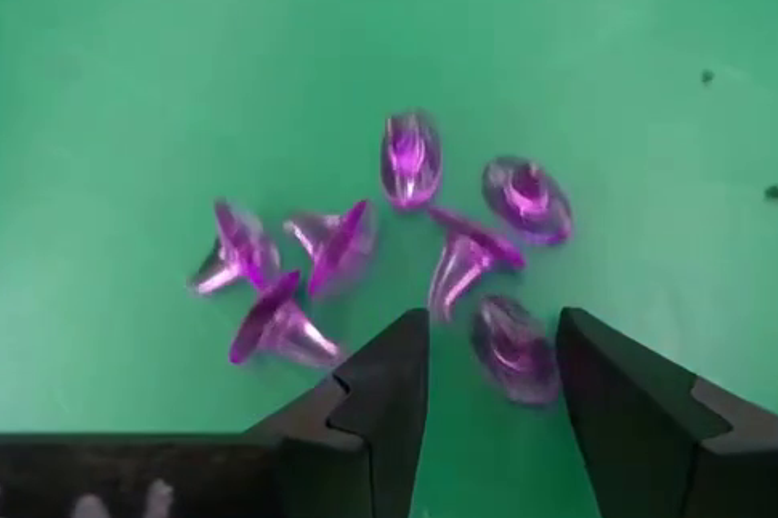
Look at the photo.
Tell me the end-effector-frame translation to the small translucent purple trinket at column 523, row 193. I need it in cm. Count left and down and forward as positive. [-0.7, -2.5, 1.9]
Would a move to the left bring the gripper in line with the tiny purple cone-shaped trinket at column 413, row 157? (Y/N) Y
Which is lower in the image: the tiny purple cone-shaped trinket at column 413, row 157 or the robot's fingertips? the robot's fingertips
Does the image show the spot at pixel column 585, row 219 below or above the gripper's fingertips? above
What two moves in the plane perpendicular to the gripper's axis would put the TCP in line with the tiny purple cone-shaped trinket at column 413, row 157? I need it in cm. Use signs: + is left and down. [1.8, -3.1]
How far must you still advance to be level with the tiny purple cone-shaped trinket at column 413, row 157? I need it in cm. 2.7
